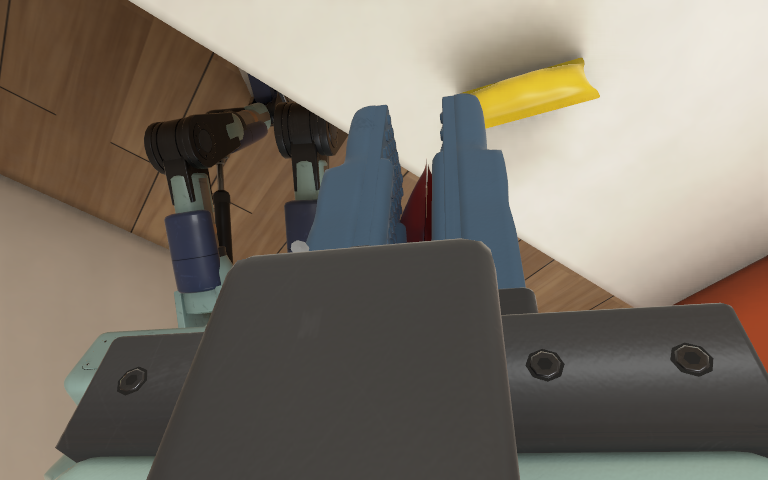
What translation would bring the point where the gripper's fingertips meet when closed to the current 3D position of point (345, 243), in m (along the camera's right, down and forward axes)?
(-0.019, 0.031, -0.050)

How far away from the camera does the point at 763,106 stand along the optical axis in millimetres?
302

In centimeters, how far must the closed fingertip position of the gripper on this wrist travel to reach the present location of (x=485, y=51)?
16.3

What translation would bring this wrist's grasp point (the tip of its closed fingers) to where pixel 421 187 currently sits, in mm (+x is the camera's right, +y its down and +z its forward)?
(0, 15, -8)

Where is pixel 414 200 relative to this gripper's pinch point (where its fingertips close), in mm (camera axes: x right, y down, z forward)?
(-3, 19, -9)

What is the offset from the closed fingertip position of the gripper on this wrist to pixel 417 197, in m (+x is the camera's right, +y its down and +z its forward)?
(-0.002, 0.018, -0.009)

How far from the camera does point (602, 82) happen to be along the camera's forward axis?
299mm

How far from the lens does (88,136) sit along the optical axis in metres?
1.28

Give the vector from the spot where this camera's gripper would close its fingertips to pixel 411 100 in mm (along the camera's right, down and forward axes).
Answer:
(6, -56, 161)

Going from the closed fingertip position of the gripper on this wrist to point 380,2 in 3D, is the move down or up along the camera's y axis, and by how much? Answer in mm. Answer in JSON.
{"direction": "up", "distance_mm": 98}

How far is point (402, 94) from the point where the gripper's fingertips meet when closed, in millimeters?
169

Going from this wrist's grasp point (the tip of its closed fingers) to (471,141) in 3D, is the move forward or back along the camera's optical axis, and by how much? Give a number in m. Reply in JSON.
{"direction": "back", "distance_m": 0.030}

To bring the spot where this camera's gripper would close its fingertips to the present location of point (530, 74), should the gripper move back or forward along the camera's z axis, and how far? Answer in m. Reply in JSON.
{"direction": "forward", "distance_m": 0.122}

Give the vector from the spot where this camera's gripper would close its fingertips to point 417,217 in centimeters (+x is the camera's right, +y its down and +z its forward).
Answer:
(-0.2, 2.4, -1.6)

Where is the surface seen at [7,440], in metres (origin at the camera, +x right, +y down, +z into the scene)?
(-0.792, 0.422, 1.072)

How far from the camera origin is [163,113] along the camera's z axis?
3.988 ft

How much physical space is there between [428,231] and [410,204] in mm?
17

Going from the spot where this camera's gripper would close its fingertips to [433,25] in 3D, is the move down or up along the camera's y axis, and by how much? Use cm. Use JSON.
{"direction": "up", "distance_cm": 8.9}
